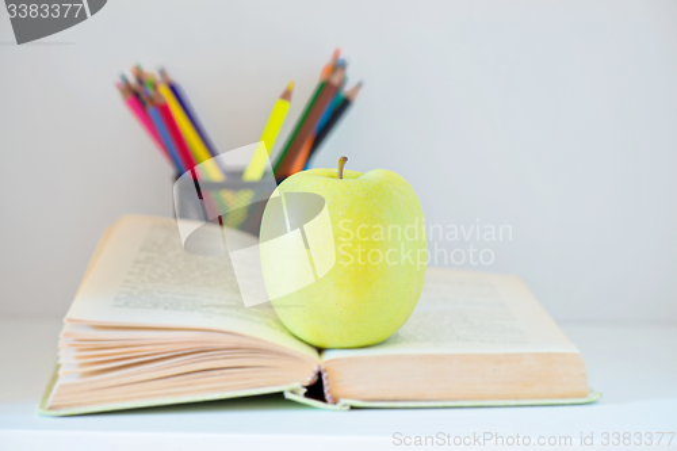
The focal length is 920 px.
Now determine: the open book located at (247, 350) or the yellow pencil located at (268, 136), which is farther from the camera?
I think the yellow pencil.
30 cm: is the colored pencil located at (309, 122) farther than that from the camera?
Yes.
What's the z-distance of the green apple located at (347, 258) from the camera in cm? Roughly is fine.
I'd say 46 cm.
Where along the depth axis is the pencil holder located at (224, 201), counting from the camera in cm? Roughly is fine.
58 cm from the camera.
